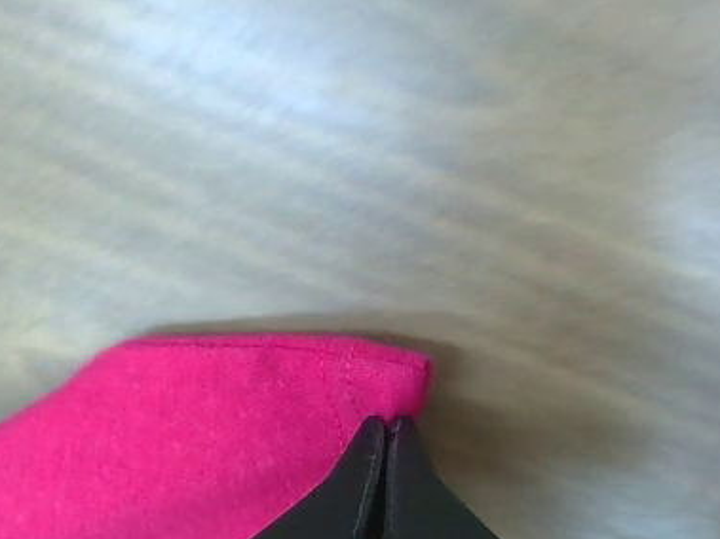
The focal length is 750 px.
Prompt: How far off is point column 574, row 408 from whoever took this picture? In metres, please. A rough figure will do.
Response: 0.15 m

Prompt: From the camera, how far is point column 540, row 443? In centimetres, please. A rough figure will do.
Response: 15 cm

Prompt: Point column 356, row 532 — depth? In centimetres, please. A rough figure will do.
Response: 9 cm

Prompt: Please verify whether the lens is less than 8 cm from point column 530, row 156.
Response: no

